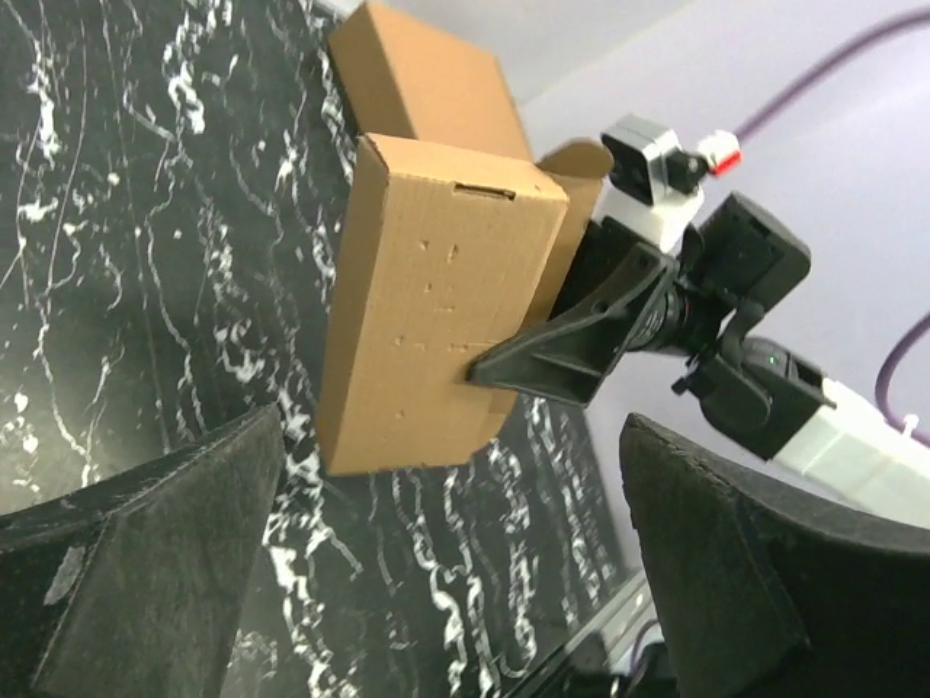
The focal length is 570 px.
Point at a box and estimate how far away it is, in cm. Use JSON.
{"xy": [451, 229], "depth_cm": 25.5}
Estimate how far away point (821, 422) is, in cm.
35.8
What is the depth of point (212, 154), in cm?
42.4
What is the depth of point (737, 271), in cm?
36.4
